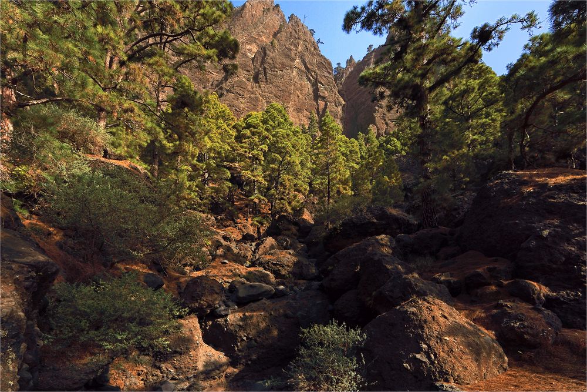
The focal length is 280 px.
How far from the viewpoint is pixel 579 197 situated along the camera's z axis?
810 centimetres

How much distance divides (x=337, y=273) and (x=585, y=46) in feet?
33.8

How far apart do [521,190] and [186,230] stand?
38.7 ft

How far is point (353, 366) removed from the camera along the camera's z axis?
586 centimetres

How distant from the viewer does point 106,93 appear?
852 cm

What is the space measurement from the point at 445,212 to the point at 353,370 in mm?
11986

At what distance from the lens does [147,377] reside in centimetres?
773

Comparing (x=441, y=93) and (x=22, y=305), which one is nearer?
(x=22, y=305)

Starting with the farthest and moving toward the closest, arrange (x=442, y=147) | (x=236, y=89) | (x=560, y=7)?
(x=236, y=89), (x=442, y=147), (x=560, y=7)

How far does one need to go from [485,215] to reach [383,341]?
6.75 metres

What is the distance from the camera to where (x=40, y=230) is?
8836 millimetres

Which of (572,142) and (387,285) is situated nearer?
(387,285)

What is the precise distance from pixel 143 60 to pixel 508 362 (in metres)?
16.9

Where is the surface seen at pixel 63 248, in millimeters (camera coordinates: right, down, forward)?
(-7360, 1673, 8859)

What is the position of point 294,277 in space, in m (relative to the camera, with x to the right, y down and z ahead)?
(0.05, 5.01, 17.12)

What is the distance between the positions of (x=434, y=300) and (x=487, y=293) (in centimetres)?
204

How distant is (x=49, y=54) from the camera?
20.8 ft

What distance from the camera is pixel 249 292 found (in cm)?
1162

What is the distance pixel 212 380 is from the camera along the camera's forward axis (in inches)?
333

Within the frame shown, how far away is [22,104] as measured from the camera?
24.0ft

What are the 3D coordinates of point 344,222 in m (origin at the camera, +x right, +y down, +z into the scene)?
(2.99, 1.54, 16.09)

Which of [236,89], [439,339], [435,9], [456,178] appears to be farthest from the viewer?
[236,89]

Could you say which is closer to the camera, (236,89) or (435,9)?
(435,9)
